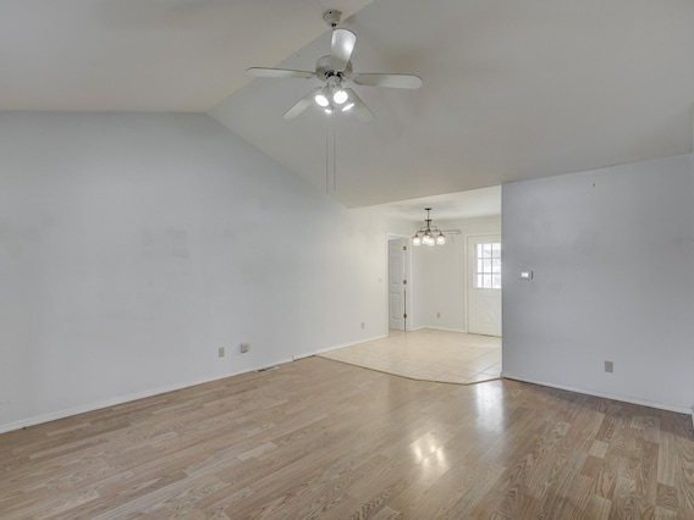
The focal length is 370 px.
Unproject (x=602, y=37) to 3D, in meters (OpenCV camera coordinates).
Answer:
(1.57, -1.36, 2.23)

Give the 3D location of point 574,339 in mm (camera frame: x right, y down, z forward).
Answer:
(2401, 843, 3843)

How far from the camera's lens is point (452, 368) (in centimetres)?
479

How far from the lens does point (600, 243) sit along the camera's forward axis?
368 cm

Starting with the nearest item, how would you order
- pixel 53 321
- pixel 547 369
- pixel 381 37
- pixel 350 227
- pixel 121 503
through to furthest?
pixel 121 503 → pixel 381 37 → pixel 53 321 → pixel 547 369 → pixel 350 227

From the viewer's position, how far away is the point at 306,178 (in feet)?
17.6

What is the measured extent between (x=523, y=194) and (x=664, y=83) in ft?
5.76

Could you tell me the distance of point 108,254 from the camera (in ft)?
11.8

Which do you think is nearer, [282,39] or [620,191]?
[282,39]

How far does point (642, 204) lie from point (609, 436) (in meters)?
2.13

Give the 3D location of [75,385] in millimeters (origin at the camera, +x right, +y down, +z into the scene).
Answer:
(-2501, 1153, 3405)

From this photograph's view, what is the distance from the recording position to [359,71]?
2.97 m

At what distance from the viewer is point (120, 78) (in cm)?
282

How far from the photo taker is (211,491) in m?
2.23

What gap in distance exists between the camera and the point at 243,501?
7.00 feet

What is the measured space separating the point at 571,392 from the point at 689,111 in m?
2.74

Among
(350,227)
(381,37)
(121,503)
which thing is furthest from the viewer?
(350,227)

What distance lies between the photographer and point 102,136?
357 centimetres

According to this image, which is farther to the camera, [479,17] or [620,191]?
[620,191]

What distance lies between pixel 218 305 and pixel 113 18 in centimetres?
304

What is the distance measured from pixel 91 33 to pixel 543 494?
3.73 metres

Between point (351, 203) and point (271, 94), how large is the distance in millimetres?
2536
